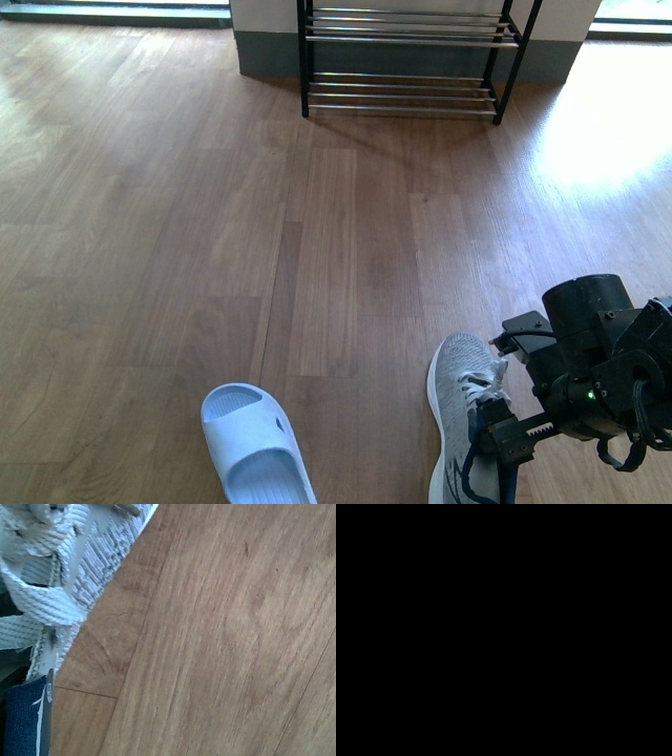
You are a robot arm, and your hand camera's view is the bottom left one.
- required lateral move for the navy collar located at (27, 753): Left.
